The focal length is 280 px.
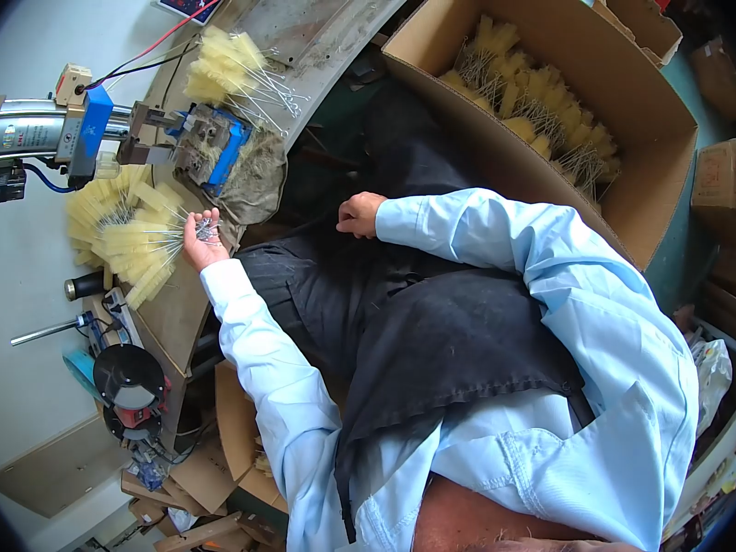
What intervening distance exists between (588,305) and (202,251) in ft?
1.704

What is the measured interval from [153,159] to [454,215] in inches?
21.12

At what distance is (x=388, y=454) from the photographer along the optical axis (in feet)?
0.615

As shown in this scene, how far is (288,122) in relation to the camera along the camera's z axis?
16.04 inches

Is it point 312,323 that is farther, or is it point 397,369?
point 312,323

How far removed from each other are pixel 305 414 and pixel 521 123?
0.755 meters

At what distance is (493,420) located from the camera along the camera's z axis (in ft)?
0.498

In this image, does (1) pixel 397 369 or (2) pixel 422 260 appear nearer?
(1) pixel 397 369

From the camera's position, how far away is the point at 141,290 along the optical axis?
413mm

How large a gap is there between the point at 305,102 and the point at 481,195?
0.319 metres

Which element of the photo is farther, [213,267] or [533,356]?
[213,267]

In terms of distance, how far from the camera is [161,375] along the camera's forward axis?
0.620 m

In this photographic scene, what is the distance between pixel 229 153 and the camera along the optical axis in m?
0.427

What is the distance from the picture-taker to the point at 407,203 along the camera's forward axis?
0.413 meters

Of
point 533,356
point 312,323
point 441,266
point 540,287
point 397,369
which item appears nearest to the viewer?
point 533,356

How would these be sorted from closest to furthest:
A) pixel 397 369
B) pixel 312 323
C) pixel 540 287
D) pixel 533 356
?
pixel 533 356
pixel 397 369
pixel 540 287
pixel 312 323

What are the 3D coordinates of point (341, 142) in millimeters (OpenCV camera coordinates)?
(-117, -595, 1160)

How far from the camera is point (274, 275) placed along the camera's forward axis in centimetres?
55.8

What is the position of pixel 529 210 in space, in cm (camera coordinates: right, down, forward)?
(21.7, -8.6, 32.7)

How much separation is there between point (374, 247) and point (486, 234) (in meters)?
0.211

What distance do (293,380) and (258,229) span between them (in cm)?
64.7

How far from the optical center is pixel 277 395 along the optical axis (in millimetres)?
345

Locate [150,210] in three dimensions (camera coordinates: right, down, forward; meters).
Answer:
(-0.460, -0.136, 0.456)
